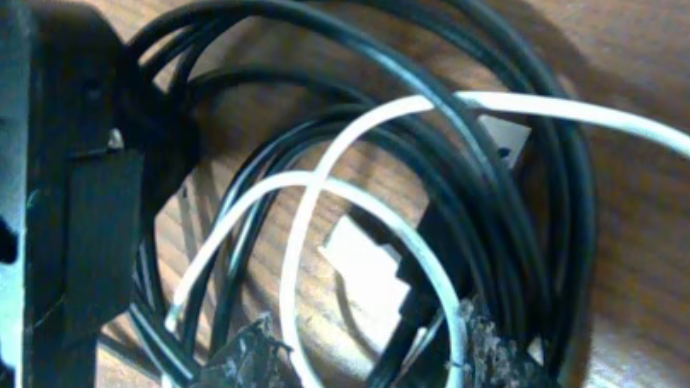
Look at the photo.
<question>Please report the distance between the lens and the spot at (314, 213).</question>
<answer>Estimated at 5.8 inches.</answer>
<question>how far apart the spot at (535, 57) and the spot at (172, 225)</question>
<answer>Approximately 4.9 inches.</answer>
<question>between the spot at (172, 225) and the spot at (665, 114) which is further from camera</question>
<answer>The spot at (172, 225).</answer>
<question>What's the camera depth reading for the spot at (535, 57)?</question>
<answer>Around 4.3 inches.</answer>
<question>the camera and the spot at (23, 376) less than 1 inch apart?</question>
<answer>No</answer>
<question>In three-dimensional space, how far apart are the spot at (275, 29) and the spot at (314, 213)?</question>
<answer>About 2.1 inches, straight-line.</answer>
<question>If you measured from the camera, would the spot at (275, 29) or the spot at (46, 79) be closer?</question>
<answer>That would be the spot at (46, 79).</answer>
